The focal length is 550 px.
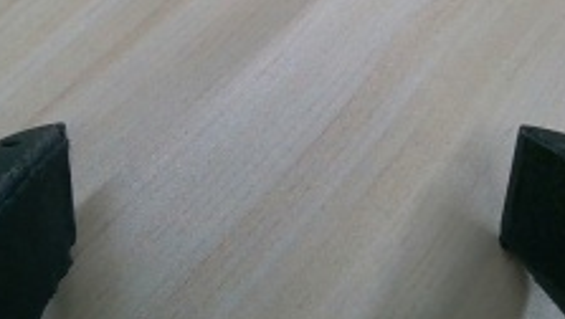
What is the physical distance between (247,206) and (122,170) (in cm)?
2.6

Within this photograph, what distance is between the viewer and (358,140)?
0.12 m

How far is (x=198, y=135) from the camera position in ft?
0.37

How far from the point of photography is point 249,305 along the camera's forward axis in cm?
10.1

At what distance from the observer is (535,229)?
0.291 ft

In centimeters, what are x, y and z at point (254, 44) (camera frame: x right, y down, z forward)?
(-0.7, -2.6, 12.4)

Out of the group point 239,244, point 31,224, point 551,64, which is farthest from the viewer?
point 551,64

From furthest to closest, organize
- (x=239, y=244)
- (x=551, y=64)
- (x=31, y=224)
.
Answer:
(x=551, y=64) → (x=239, y=244) → (x=31, y=224)

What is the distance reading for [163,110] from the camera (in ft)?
0.38

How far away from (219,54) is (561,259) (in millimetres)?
77

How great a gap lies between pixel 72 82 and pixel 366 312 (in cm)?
7.7

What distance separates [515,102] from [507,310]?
0.146ft

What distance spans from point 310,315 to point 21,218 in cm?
5.3

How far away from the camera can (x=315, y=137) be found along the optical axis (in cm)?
11.5

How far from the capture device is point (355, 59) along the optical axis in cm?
12.4

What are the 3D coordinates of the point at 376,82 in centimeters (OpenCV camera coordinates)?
(2.0, -1.7, 12.2)

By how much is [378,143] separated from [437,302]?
0.03 meters

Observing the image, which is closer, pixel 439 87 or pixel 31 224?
pixel 31 224

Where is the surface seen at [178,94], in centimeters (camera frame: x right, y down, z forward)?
(-2.3, -1.4, 11.7)

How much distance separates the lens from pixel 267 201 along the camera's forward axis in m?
0.11

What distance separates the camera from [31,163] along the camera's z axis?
0.248ft

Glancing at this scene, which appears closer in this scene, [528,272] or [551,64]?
[528,272]

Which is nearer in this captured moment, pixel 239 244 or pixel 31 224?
pixel 31 224
